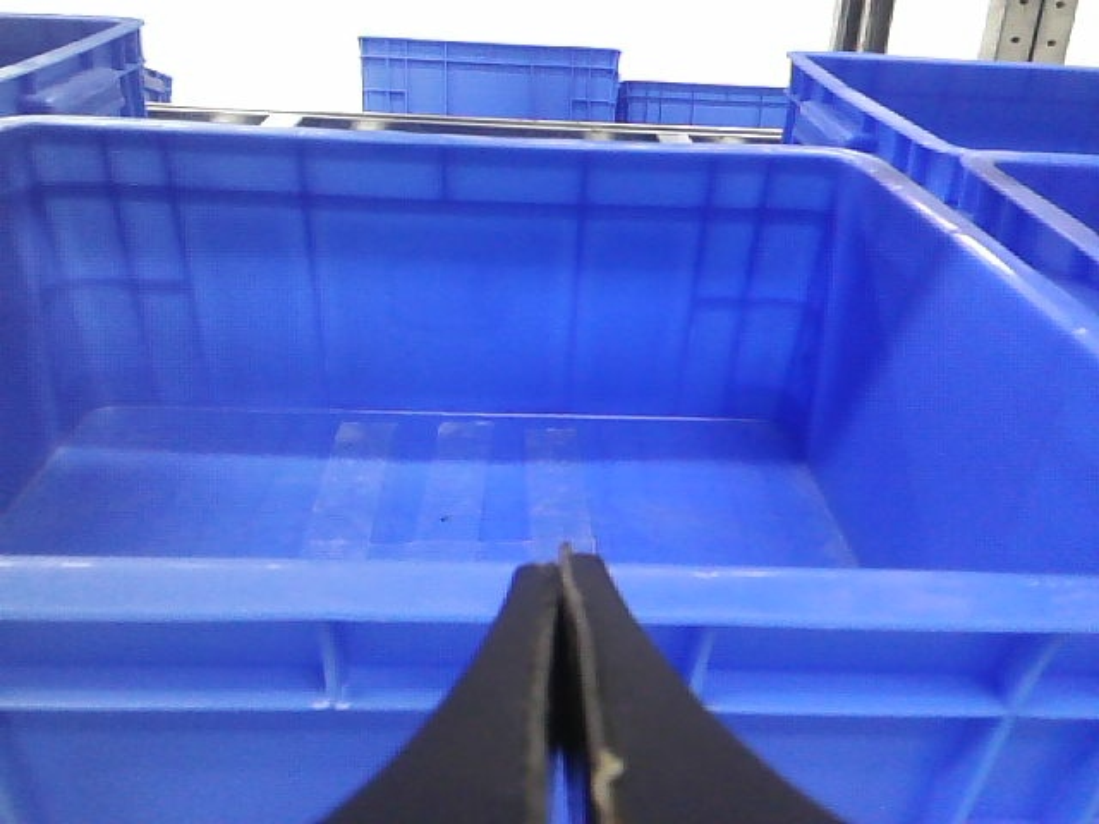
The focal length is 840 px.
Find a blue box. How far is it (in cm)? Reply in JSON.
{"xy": [327, 378], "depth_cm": 47.7}
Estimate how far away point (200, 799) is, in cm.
18.4
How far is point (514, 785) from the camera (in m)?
0.066
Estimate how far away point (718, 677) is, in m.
0.167
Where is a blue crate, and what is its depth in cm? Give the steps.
Position in the image: (409, 76)
Opposite edges: (363, 74), (617, 85)
Apparent span = √((617 − 363)² + (85 − 74)²) = 254 px
Actual span ≈ 42.6 cm
Depth = focal length × actual span / apparent span = 840 × 42.6 / 254 = 140.9 cm
